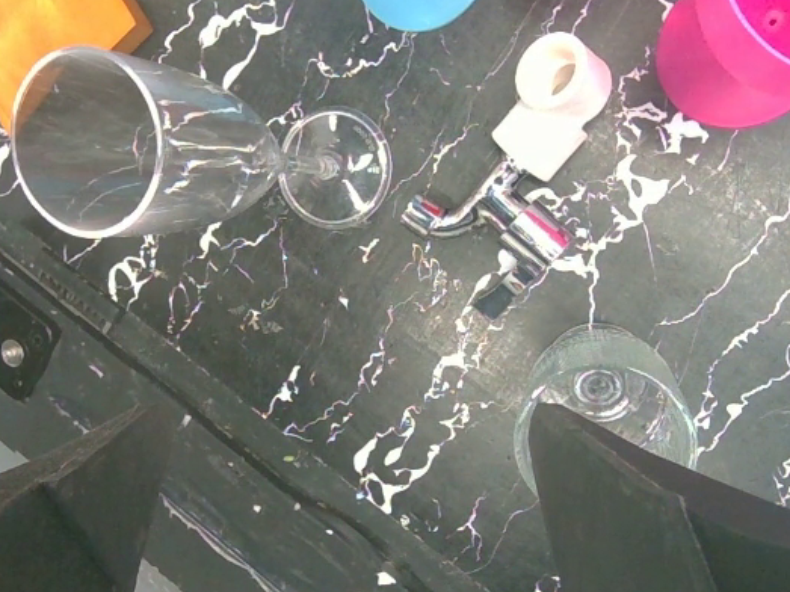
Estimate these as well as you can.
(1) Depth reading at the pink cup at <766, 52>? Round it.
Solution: 17 cm.
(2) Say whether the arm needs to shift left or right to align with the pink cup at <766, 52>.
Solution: Right.
